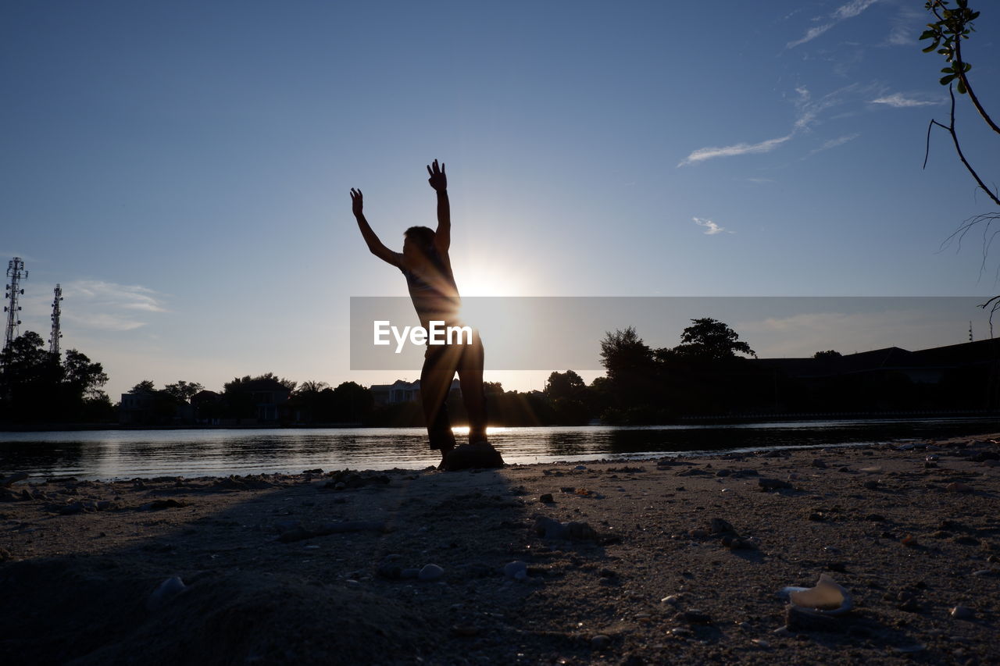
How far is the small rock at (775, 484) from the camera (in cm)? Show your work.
Edges: (758, 485), (792, 485)
Actual size ~ 27.6 cm
Apparent size = 792 - 758 = 34 px
Focal length ~ 610 px
Depth = focal length * actual size / apparent size = 610 * 27.6 / 34 = 495.2 cm
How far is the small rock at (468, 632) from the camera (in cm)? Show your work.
Edges: (450, 631), (481, 631)
Actual size ~ 9.9 cm
Apparent size = 481 - 450 = 31 px
Depth = focal length * actual size / apparent size = 610 * 9.9 / 31 = 194.8 cm
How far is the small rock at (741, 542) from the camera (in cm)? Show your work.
Edges: (722, 543), (756, 544)
Actual size ~ 16.6 cm
Apparent size = sqrt((756 - 722)**2 + (544 - 543)**2) = 34 px
Depth = focal length * actual size / apparent size = 610 * 16.6 / 34 = 297.8 cm
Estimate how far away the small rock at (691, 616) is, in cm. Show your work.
Edges: (675, 617), (712, 620)
Actual size ~ 12.8 cm
Apparent size = sqrt((712 - 675)**2 + (620 - 617)**2) = 37 px
Depth = focal length * actual size / apparent size = 610 * 12.8 / 37 = 211.0 cm
